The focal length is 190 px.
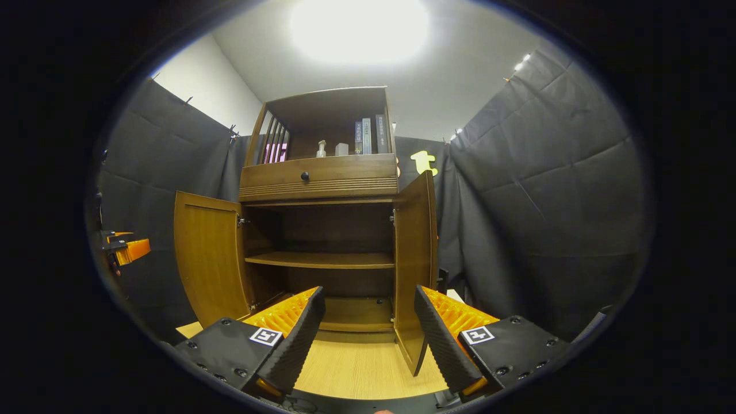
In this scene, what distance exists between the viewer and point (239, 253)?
507mm

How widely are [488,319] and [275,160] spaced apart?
1.01 metres

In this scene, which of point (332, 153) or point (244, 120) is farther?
point (244, 120)

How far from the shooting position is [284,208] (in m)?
0.78

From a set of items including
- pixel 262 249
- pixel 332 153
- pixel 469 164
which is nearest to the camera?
pixel 262 249

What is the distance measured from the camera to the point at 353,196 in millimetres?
534

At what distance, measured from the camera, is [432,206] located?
26.0 centimetres

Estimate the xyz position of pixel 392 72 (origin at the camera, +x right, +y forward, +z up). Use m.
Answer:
(0.204, 1.194, 1.401)

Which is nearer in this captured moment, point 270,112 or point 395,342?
point 395,342

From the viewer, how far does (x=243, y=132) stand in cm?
128.8

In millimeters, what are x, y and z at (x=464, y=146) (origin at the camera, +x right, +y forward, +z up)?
(696, 1153, 542)

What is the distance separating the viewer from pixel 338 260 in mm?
590

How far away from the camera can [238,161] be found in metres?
1.08

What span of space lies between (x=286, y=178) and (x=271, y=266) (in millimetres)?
457

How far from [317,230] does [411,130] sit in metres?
1.34

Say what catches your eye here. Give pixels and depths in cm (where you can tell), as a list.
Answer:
- small white bottle [321,148]: 78.6 cm
- dark knob [305,176]: 52.2 cm
- pale wooden floor [356,368]

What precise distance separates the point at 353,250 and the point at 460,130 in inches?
49.29

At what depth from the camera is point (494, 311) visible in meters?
0.71
